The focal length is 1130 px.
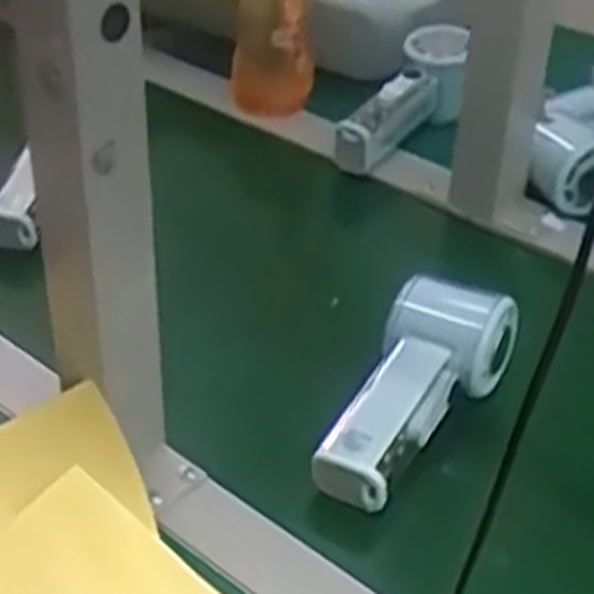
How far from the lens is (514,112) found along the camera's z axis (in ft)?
2.559

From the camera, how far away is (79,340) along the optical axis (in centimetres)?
53.6

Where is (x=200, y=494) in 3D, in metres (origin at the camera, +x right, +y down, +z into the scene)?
(-0.050, 0.102, 0.578)

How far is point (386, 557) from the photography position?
0.833 m

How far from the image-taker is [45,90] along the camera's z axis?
0.456m

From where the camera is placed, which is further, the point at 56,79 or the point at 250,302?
the point at 250,302

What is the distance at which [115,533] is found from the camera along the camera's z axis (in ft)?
1.737

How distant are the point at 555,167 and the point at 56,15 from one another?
0.449 m

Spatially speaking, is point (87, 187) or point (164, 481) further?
point (164, 481)

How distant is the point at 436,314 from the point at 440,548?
25.2 cm

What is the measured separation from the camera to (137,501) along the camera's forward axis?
1.771ft

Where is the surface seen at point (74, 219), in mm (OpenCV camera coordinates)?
(-98, -34, 493)

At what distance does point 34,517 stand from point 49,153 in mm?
179

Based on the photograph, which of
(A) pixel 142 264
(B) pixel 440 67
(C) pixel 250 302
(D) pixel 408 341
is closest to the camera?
(A) pixel 142 264

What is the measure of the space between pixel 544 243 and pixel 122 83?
0.421m

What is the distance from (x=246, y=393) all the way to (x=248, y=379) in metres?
0.015

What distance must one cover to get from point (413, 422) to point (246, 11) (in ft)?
1.382

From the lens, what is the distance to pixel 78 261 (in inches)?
20.01

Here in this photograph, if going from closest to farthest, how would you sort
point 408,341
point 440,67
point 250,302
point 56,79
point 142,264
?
point 56,79 → point 142,264 → point 408,341 → point 440,67 → point 250,302

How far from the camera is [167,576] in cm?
51.9

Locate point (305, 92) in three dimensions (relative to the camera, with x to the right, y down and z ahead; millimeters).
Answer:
(7, -167, 929)

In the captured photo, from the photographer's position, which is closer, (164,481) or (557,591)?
(164,481)

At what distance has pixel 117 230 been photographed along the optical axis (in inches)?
19.60
